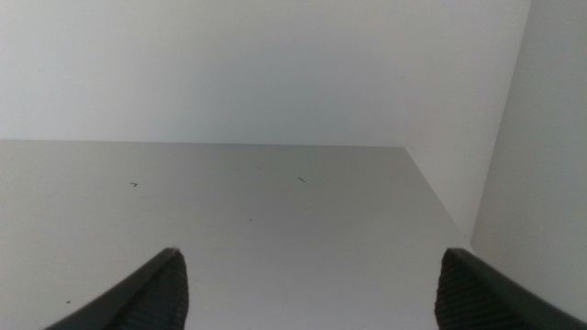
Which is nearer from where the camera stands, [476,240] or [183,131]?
[183,131]

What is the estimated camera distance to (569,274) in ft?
1.63

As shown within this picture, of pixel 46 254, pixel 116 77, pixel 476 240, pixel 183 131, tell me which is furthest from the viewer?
pixel 476 240

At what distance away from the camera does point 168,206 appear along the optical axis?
491 mm

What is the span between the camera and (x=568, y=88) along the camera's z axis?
0.50 m

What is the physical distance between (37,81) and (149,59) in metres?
0.17

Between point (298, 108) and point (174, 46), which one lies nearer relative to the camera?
point (174, 46)

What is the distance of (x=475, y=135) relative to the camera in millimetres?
665

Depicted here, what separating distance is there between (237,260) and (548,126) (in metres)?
0.43

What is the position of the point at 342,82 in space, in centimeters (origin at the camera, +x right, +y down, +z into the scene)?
(8.3, -12.7, 62.5)

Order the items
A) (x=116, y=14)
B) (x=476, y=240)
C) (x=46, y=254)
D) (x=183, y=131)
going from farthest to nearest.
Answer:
1. (x=476, y=240)
2. (x=183, y=131)
3. (x=116, y=14)
4. (x=46, y=254)

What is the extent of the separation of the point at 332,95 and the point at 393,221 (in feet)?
0.79

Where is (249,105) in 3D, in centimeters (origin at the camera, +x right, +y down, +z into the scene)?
(-5.8, -9.4, 63.8)

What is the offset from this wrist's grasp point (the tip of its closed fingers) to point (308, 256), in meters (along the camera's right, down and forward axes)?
(0.014, 0.056, 0.293)

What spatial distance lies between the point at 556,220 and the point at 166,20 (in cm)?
57.7

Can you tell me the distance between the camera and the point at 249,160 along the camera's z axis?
0.61 meters

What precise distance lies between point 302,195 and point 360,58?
23.2 cm

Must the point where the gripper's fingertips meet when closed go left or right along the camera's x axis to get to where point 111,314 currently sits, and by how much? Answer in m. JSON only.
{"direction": "left", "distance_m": 0.042}

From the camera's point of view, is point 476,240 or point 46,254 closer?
point 46,254

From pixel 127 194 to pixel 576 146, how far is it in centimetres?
54.2

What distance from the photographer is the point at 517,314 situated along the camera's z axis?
8.1 centimetres

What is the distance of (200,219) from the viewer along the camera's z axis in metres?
0.47

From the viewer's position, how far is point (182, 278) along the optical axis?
4.49 inches

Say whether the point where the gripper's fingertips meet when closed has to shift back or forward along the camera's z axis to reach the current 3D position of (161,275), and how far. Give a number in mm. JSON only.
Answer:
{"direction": "back", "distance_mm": 19}

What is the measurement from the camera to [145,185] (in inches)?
21.15

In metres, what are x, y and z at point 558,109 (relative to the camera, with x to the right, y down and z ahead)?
(0.339, -0.072, 0.521)

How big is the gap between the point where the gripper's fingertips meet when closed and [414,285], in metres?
0.29
